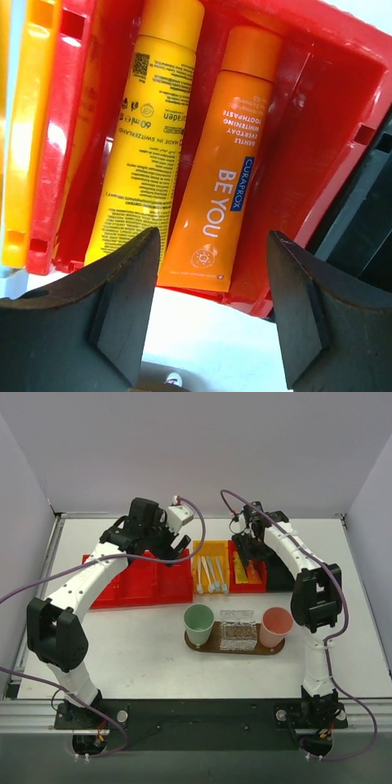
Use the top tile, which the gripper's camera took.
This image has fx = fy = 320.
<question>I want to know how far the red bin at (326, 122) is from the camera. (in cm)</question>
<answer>14.2 centimetres</answer>
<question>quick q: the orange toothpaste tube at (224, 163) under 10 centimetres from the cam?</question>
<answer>no</answer>
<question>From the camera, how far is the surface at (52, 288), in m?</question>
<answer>0.079 metres</answer>
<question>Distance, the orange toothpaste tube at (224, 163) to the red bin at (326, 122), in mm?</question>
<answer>54 millimetres</answer>
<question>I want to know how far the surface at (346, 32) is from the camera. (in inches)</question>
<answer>4.2 inches</answer>
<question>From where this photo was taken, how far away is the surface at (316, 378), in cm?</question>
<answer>7.5 centimetres</answer>
